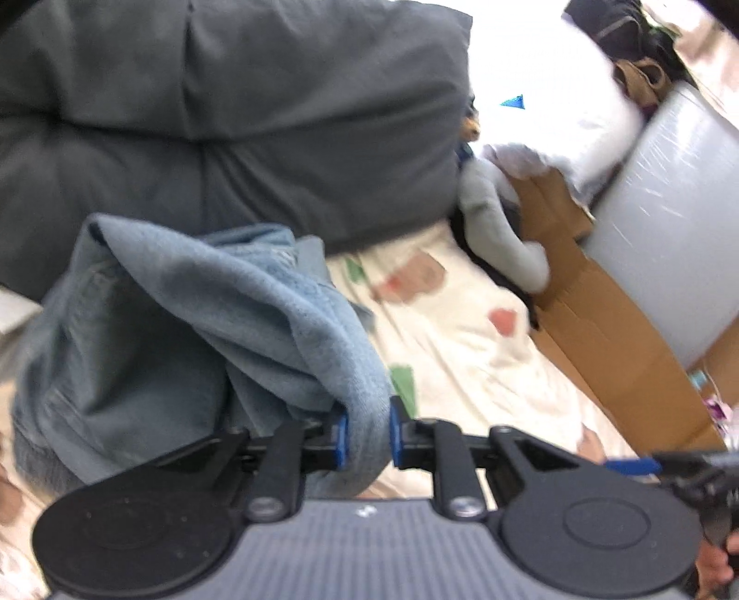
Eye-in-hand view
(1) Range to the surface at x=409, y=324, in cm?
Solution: 51.0 centimetres
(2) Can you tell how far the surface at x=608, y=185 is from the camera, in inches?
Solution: 23.7 inches
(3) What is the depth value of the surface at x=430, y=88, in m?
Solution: 0.409 metres
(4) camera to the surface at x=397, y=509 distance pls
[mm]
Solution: 62 millimetres
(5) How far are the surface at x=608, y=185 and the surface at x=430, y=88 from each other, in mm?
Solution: 519 millimetres
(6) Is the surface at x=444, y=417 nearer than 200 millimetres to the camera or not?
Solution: no
